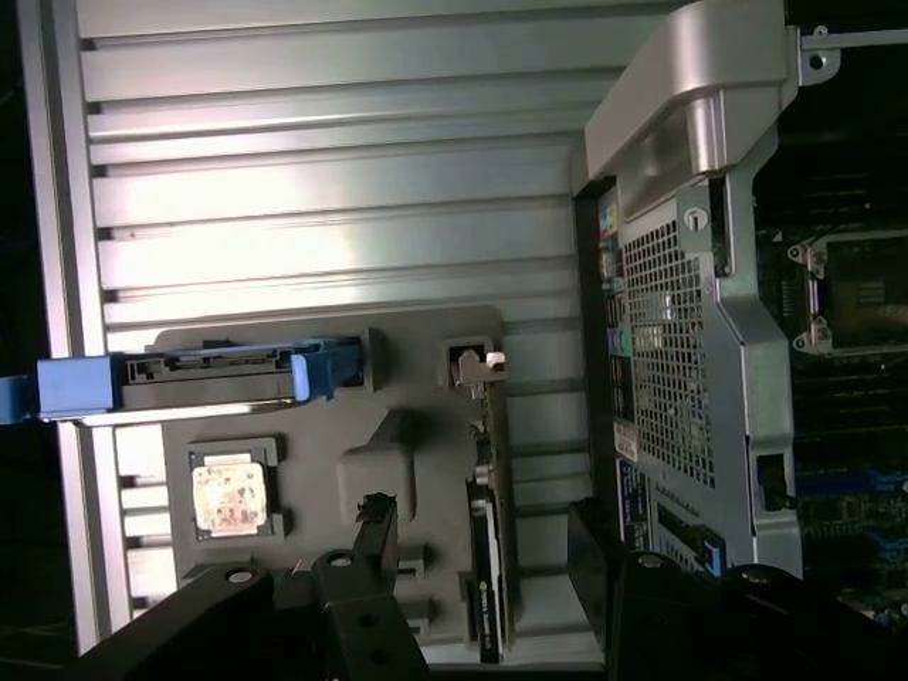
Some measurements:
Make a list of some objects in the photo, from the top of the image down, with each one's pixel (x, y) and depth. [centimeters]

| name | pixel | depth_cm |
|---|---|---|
| silver metal computer case | [698, 365] | 22.4 |
| cpu processor | [234, 491] | 33.5 |

